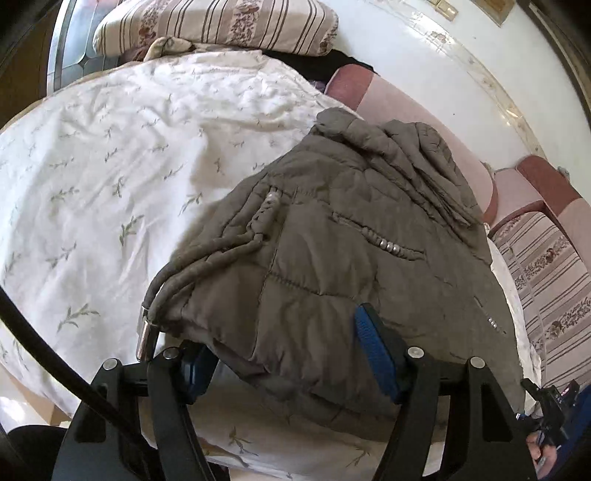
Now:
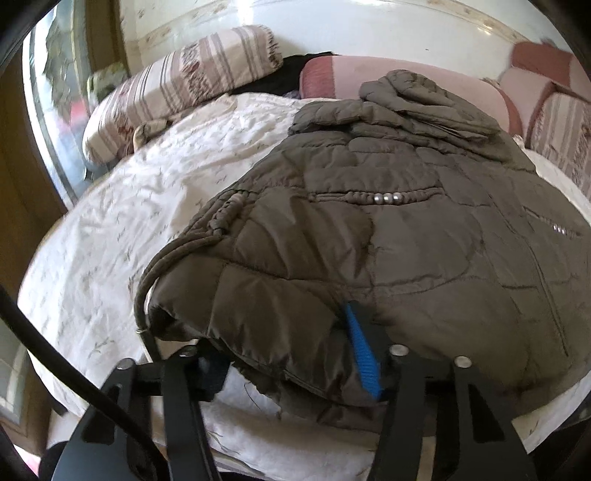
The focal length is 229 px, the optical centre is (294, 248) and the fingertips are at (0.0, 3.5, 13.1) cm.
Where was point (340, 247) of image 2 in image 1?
[357, 275]
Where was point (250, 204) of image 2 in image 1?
[284, 206]
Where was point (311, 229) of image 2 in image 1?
[337, 250]
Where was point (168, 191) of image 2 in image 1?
[179, 128]
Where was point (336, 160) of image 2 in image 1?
[357, 187]
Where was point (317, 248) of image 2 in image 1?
[341, 270]
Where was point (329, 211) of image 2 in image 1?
[348, 237]
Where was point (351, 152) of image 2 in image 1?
[368, 185]
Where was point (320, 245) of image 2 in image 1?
[343, 268]
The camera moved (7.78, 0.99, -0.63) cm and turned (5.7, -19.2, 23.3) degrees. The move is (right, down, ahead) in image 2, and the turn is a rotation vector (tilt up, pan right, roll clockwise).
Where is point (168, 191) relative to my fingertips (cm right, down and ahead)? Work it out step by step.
Match in image 1: (179, 128)
Lens distortion: too large to triangulate
Depth ~ 28.3 cm
Right of the camera ~ -17.9 cm
Down from the camera ~ -8.0 cm
Offset = (right, down, depth) - fingertips = (-17.9, -8.0, 28.3) - (0.0, 3.5, 13.1) = (-17.9, -11.5, 15.2) cm
If I closed now, would that point be between the fingertips? no
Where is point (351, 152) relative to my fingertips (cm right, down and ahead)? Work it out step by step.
Match in image 1: (368, 185)
Lens distortion: small
With the camera's turn undone = (368, 185) rotated by (-5.7, 19.2, -23.3) degrees = (427, 157)
Parallax in x = 427 - 351 = 76 px
Pixels from centre = 427 - 294 = 133 px
Depth = (focal length * move right - pixels from centre * move ahead) / parallax = (229 * 7.78 - 133 * (-0.63)) / 76 = (1781.62 - (-83.79)) / 76 = 1865.41 / 76 = 24.5 cm
Right of the camera ~ 6.7 cm
Down from the camera ~ -11.2 cm
Offset = (right, down, depth) - fingertips = (6.7, -11.2, 24.5) - (0.0, 3.5, 13.1) = (6.7, -14.7, 11.4) cm
If I closed now, would that point be between the fingertips? no
